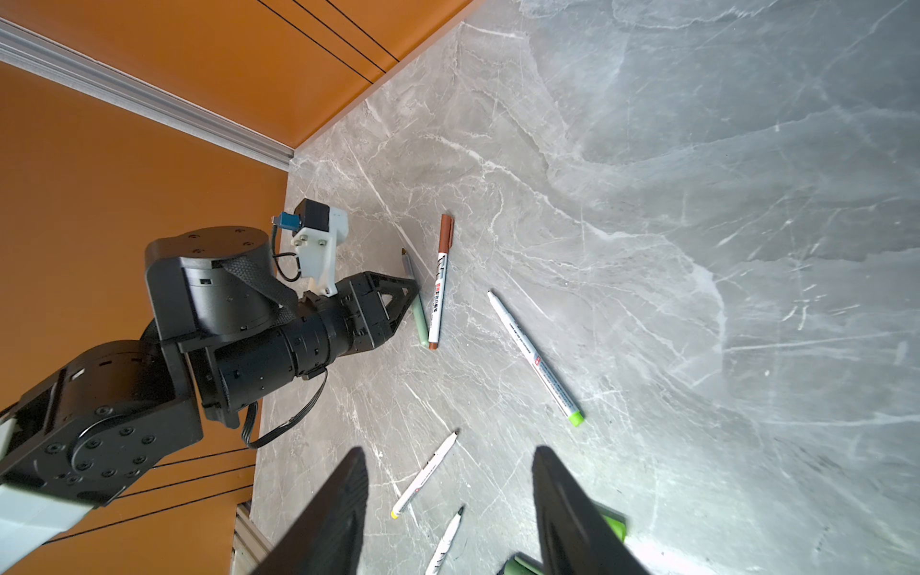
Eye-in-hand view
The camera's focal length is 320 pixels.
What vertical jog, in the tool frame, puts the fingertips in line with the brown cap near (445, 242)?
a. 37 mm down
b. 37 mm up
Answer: a.
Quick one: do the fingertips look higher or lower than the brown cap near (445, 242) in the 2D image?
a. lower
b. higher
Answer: a.
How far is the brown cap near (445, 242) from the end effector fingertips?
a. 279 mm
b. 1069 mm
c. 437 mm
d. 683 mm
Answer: a.
